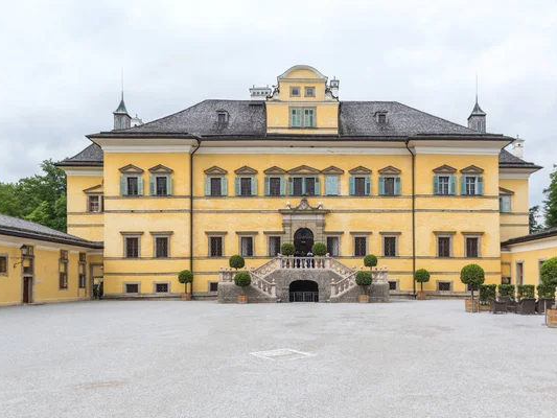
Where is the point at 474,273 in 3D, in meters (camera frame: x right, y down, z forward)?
(9.79, 3.20, 26.70)

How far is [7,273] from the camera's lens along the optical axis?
30034mm

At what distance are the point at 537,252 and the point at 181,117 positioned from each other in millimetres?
27252

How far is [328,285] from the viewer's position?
33609 millimetres

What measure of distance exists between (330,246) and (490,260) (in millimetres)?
11513

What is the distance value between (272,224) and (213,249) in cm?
462

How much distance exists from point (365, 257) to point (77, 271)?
20278 mm

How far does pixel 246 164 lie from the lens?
3942 cm

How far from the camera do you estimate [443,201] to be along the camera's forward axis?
38.7 meters

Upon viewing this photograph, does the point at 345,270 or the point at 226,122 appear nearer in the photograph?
the point at 345,270

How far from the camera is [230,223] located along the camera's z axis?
129ft

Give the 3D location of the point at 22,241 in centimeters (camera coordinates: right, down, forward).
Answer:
(-1493, 192, 3171)

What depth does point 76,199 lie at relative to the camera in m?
43.2

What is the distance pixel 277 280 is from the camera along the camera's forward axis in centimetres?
3379

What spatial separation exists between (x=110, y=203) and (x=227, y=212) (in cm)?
830

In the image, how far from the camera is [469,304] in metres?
25.6

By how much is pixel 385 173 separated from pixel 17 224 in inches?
980

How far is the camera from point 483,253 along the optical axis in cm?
3857

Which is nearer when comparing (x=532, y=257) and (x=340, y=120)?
(x=532, y=257)

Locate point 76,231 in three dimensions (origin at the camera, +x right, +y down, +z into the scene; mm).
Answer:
(-15872, 1768, 42707)
